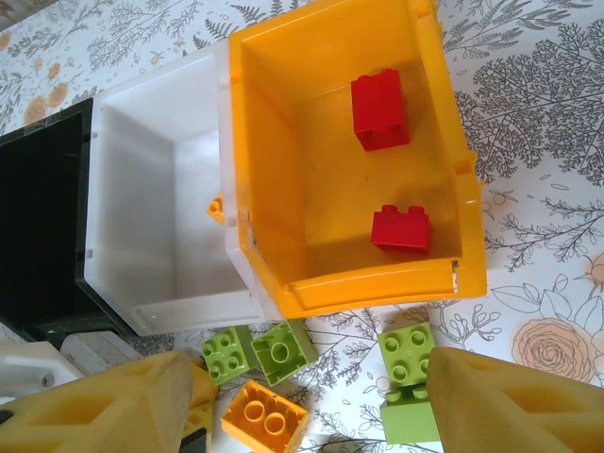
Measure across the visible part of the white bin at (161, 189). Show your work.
Actual size ≈ 18.2 cm
Edge pixels: (143, 75), (180, 330)
Size in the image = √((180 − 143)² + (330 − 75)²) = 258 px
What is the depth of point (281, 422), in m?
0.232
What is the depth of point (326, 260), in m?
0.259
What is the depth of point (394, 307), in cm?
24.0
